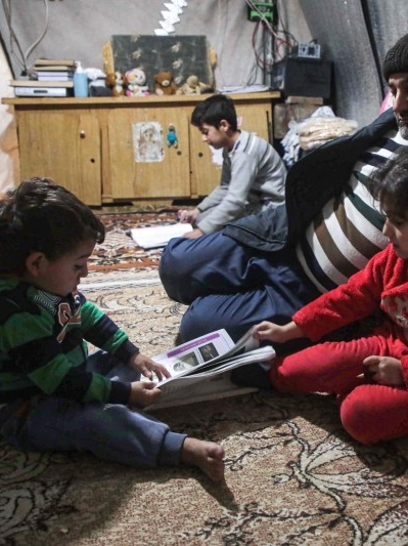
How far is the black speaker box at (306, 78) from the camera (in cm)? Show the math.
Endpoints: (270, 74), (333, 79)
Actual span ≈ 38.9 cm
Apparent span = √((333 - 270)² + (79 - 74)²) = 63 px
Focal length ≈ 620 px
Distance from the camera = focal length · actual span / apparent span = 620 · 38.9 / 63 = 382.8 cm
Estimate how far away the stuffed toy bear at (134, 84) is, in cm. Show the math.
Endpoints: (136, 67), (136, 96)
Actual span ≈ 18.8 cm
Apparent span = 96 - 67 = 29 px
Distance from the camera = focal length · actual span / apparent span = 620 · 18.8 / 29 = 401.9 cm
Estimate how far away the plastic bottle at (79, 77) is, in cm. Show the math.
Endpoints: (79, 61), (79, 97)
Actual span ≈ 22.4 cm
Apparent span = 97 - 61 = 36 px
Distance from the camera = focal length · actual span / apparent span = 620 · 22.4 / 36 = 385.8 cm
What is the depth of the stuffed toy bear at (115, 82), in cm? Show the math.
Endpoints: (115, 71), (115, 96)
Actual span ≈ 16.6 cm
Apparent span = 96 - 71 = 25 px
Distance from the camera = focal length · actual span / apparent span = 620 · 16.6 / 25 = 411.7 cm
